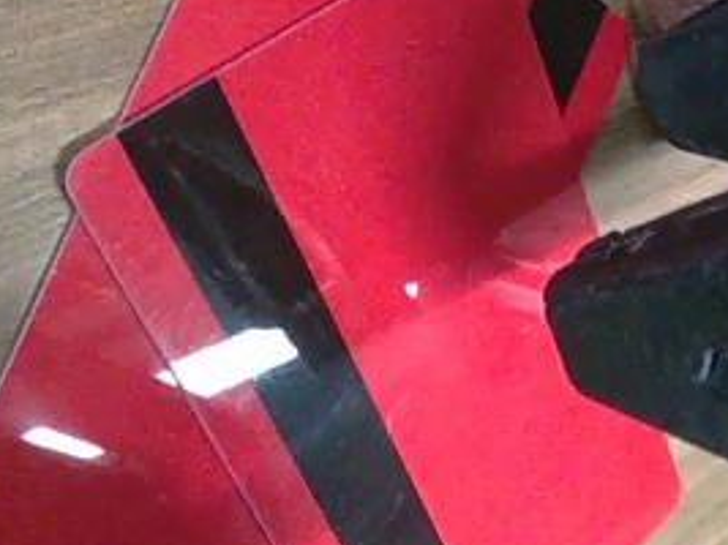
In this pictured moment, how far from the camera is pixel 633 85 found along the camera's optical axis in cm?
13.2

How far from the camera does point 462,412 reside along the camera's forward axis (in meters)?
0.124

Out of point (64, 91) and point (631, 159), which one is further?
point (631, 159)

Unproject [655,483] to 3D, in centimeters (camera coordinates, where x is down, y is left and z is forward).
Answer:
(3.0, -4.1, 14.8)

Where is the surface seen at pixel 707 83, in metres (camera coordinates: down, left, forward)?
(-0.023, -0.041, 0.126)

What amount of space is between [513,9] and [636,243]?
1.43 inches

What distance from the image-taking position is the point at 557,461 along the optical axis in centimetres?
13.5

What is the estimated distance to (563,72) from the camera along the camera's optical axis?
0.408ft

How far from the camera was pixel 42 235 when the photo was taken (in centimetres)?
9.4

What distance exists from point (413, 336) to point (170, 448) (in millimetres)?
30

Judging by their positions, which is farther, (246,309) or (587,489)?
(587,489)

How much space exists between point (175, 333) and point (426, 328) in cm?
3.0

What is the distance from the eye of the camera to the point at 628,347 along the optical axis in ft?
0.324

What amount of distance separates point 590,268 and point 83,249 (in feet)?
0.151

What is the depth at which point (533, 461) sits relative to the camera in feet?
0.435

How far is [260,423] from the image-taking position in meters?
0.110

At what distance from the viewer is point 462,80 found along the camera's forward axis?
0.116 metres

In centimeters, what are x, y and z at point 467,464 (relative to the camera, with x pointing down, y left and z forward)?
(2.3, -1.2, 12.6)
